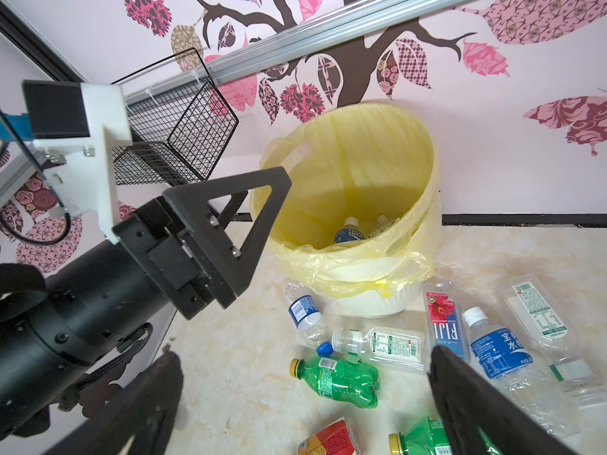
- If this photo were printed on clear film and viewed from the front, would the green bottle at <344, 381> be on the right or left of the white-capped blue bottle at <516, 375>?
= left
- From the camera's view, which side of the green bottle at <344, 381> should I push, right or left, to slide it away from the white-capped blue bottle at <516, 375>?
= right
